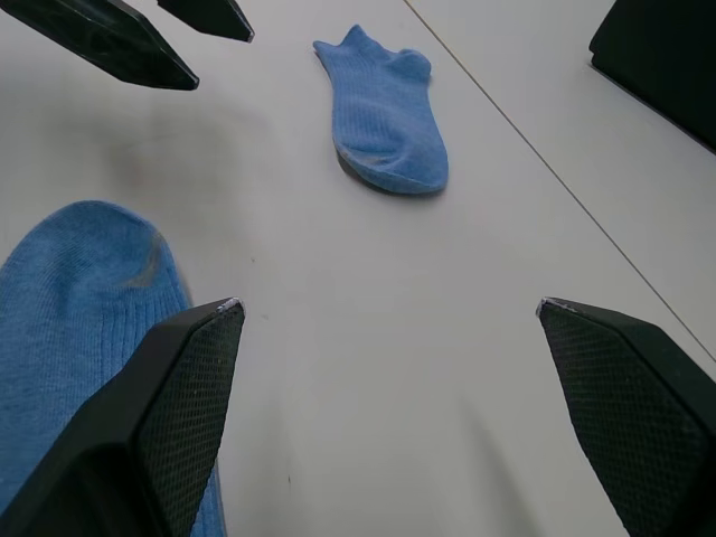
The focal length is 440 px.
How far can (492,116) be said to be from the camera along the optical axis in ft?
1.136

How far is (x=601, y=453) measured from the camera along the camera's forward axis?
0.078m

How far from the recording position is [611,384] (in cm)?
7.5

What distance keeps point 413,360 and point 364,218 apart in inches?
3.43

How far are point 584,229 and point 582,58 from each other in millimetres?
309

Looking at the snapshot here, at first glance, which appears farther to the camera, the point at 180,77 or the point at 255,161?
the point at 255,161

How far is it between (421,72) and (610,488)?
1.104 feet

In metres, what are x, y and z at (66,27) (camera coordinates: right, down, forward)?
(-0.107, -0.088, 0.160)

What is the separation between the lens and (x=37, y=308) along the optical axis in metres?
0.163

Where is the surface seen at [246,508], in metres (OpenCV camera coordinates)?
(-0.036, 0.079, 0.141)

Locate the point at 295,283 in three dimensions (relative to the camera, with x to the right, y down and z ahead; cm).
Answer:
(-2.8, 0.8, 20.4)

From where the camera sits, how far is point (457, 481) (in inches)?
6.35

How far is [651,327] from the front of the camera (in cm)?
7.5

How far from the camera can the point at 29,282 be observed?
6.55 inches

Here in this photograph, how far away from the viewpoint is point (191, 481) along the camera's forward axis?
0.071 metres

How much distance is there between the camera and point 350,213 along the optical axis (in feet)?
0.797

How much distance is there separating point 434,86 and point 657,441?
339 mm

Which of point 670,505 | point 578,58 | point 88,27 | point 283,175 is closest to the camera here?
point 670,505

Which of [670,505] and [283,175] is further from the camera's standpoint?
[283,175]

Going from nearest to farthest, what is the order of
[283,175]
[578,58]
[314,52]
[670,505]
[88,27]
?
[670,505], [88,27], [283,175], [314,52], [578,58]

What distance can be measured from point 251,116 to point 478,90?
0.661 ft

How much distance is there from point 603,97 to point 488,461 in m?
0.401
